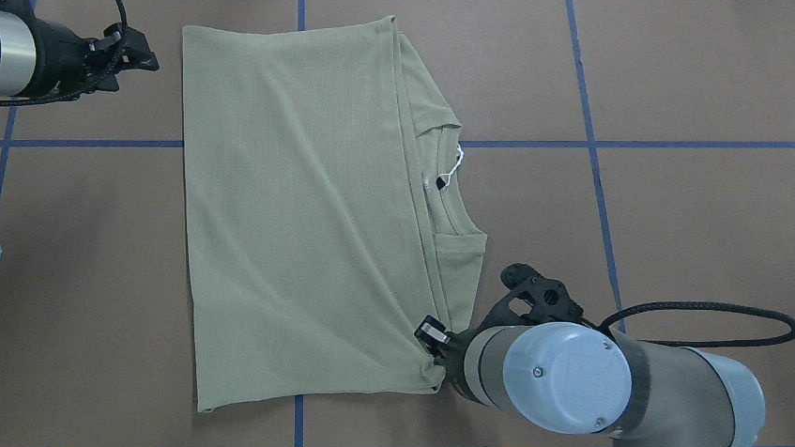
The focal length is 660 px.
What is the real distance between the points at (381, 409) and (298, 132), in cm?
37.2
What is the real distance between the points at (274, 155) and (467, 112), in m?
0.279
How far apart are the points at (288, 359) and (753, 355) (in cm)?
56.9
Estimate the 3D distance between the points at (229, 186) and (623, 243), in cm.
52.0
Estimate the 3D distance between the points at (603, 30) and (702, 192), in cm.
27.6
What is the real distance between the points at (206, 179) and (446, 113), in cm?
33.9
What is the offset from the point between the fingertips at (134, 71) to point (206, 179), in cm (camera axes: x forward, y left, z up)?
9.6, -6.8, -12.0
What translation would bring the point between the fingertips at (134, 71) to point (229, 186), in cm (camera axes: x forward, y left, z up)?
9.9, -9.8, -12.8
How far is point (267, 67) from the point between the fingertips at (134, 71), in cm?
20.7
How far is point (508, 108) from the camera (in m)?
0.925
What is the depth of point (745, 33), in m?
0.974
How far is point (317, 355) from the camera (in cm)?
77.1
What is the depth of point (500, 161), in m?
0.895
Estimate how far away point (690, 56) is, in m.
0.954
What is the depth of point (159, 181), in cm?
88.2
